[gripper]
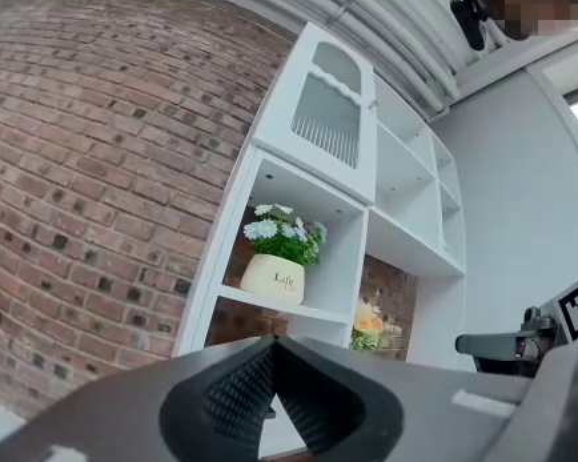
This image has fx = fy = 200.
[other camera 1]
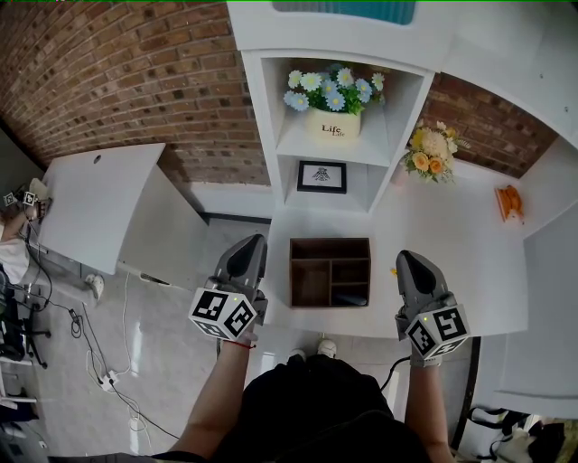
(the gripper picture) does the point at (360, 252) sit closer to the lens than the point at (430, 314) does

yes

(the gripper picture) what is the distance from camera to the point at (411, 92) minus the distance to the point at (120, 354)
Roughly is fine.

84 centimetres

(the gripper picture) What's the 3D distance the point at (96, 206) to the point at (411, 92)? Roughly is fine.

192 centimetres

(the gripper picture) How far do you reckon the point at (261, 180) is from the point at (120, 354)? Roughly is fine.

59 centimetres

